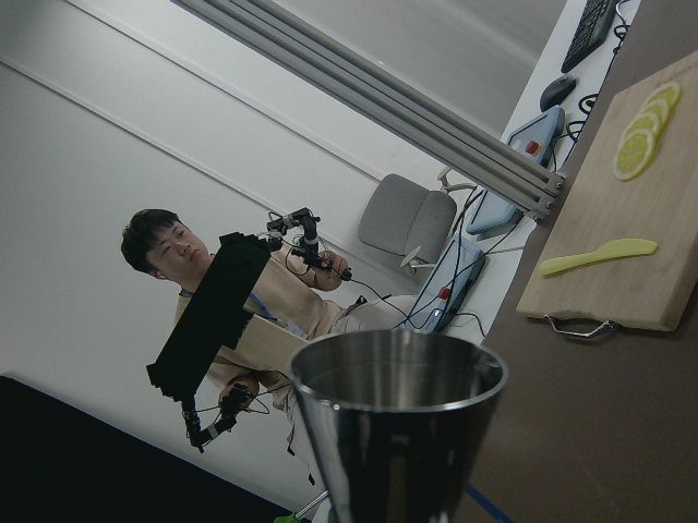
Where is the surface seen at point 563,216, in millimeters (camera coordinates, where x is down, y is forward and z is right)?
(-61, 646, 272)

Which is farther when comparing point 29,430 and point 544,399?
point 29,430

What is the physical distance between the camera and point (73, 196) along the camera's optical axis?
7.812 feet

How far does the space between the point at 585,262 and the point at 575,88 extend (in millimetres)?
782

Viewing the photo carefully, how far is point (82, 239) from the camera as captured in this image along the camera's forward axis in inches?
93.34

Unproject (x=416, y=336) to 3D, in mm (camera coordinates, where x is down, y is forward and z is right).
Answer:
(37, 264, 35)

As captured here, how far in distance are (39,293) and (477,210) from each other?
2.038m

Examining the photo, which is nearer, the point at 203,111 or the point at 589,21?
the point at 589,21

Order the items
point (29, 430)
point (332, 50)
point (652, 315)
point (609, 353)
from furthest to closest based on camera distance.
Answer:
point (29, 430) > point (332, 50) > point (609, 353) > point (652, 315)

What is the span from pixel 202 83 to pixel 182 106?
0.515ft

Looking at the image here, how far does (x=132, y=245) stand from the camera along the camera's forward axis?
156.3 cm

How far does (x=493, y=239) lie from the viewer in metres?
1.159

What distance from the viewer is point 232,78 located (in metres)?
2.596

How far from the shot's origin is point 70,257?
2351 mm

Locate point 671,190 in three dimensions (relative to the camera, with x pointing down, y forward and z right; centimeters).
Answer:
(-7.0, 47.8, 30.4)

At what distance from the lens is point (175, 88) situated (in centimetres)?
252.6

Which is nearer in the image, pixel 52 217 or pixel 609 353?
pixel 609 353

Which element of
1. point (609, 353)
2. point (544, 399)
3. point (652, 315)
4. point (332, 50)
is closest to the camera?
point (652, 315)

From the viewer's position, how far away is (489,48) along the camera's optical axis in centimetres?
256.9

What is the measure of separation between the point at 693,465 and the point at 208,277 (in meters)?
1.058

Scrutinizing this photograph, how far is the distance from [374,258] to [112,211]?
4.265ft

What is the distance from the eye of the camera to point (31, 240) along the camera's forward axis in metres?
2.323

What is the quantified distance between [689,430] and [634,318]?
0.357ft
